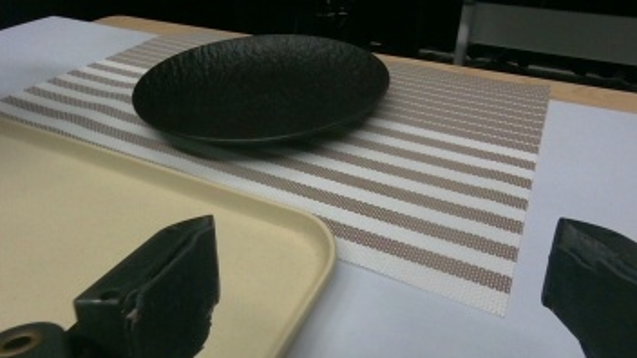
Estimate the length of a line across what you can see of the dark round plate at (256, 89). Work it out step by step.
Actual size ≈ 20.2 cm
Edges: (132, 99), (388, 78)
Size in the image = √((388 - 132)² + (99 - 78)²) = 257 px
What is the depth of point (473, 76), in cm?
39.7
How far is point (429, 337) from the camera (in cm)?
17.3
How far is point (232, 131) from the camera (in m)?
0.29
